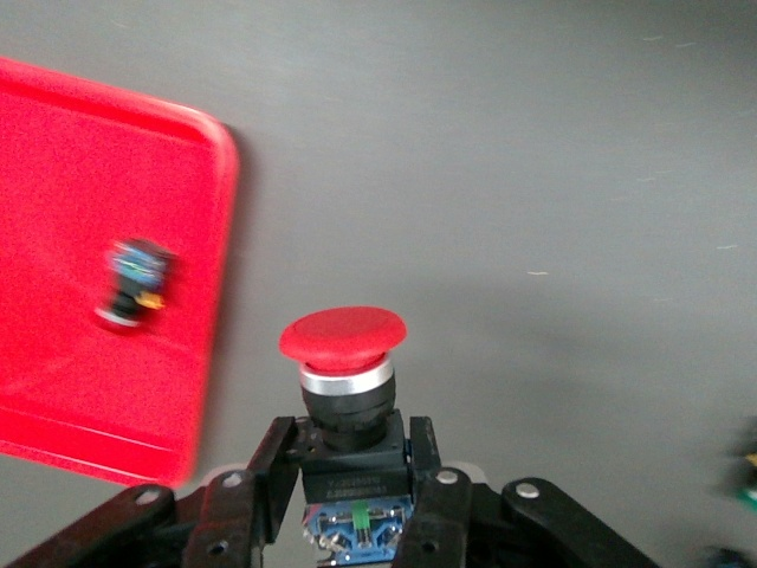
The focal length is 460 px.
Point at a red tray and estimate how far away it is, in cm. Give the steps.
Position in the image: (107, 165)
Edges: (118, 89), (118, 482)
Size in pixels = 482 - 89 = 393 px
True size ≈ 33.3 cm
Depth = focal length * true size / size in pixels = 460 * 33.3 / 393 = 39.0 cm
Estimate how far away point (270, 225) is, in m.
0.37
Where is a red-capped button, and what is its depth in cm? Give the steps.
Position in the image: (337, 340)
Edges: (280, 339), (402, 339)
Size in pixels = 402 - 280 = 122 px
True size ≈ 3.8 cm
Depth = focal length * true size / size in pixels = 460 * 3.8 / 122 = 14.3 cm
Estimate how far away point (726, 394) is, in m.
0.38
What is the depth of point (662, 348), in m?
0.37
